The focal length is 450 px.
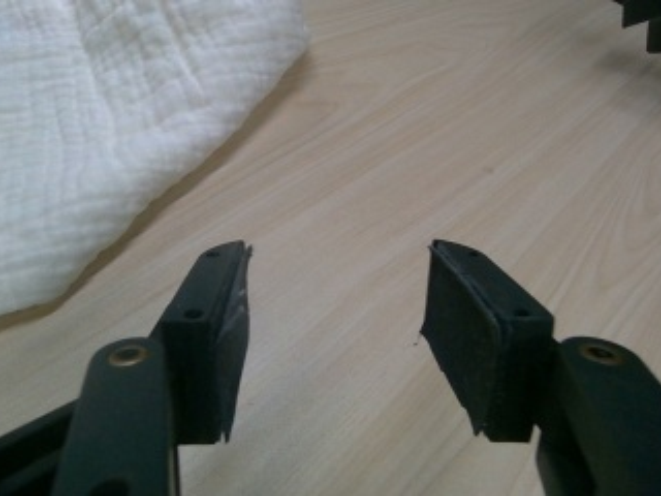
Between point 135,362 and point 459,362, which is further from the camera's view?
point 459,362

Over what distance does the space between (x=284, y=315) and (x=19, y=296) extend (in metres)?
0.09

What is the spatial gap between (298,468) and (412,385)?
2.07 inches

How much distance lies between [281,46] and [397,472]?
0.20 m

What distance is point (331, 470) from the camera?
143mm

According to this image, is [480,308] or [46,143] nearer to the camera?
[480,308]

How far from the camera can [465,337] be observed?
8.3cm

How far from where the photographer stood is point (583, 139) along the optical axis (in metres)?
0.31

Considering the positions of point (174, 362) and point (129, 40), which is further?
point (129, 40)

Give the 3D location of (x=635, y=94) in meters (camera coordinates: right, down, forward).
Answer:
(0.245, -0.124, 0.380)

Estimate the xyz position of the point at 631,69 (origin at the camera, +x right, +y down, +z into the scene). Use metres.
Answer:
(0.262, -0.156, 0.411)

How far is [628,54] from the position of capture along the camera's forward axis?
1.410 feet

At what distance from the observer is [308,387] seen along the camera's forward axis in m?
0.16

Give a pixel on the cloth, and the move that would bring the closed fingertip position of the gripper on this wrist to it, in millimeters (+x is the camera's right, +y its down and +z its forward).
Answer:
[13,133], offset (-139, -58, 70)

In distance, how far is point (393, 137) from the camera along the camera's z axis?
0.26m

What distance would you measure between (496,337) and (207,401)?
47 mm

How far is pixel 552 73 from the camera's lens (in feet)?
1.19

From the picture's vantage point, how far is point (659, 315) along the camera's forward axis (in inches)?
9.03
